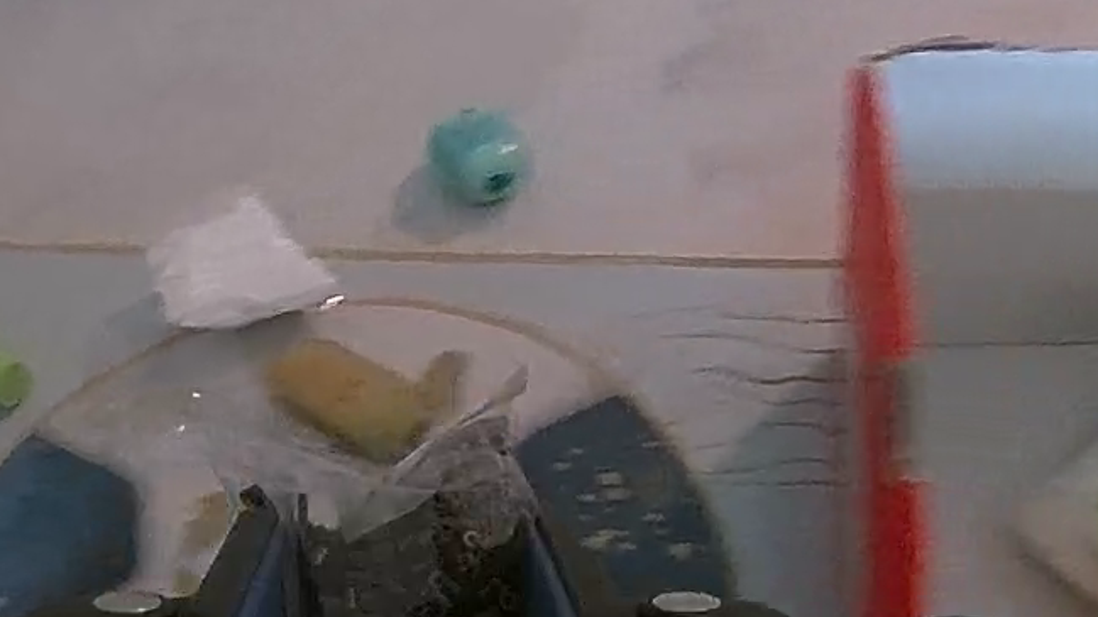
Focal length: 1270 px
Query: The white tissue at (232, 269) width? Answer in centimeters. Number only.
Result: 4.8
Query: Depth reading at the white tissue at (232, 269)? Answer in centimeters. Number only.
Result: 41.4
